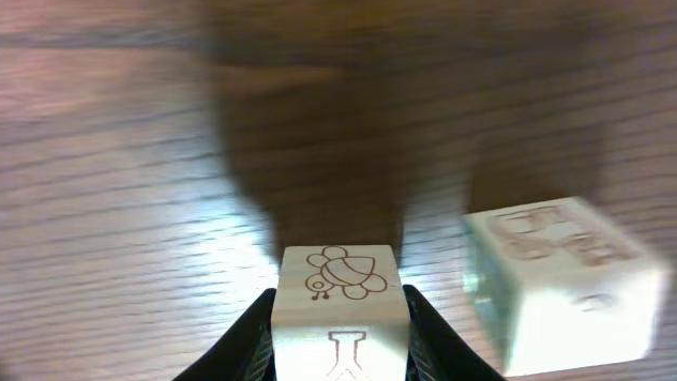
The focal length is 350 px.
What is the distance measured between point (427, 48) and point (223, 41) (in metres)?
0.047

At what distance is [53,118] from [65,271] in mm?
48

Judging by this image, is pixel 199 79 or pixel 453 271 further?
pixel 453 271

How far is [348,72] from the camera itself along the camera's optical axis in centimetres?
8.2

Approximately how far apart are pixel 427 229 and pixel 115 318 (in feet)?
0.338

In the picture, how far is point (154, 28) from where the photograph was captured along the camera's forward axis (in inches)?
3.00

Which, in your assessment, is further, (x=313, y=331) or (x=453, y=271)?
(x=453, y=271)

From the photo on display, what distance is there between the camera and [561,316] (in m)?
0.075

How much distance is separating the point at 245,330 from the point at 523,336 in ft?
0.198

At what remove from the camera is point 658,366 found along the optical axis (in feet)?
0.420

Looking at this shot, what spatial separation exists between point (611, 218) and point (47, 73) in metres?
0.153

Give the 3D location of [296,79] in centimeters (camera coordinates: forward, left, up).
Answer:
(8.2, 1.0, 2.6)

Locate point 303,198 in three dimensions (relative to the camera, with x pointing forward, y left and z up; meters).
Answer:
(0.095, 0.010, -0.002)

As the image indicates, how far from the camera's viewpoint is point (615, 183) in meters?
0.096

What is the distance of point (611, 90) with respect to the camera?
85 mm

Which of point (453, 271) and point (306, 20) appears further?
point (453, 271)

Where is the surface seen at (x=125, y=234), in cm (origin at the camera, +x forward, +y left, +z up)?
(9.8, 6.1, -1.3)

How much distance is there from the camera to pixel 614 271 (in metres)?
0.072

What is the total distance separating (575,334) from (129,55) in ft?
0.390

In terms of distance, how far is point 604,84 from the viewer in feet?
0.278

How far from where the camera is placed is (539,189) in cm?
9.6
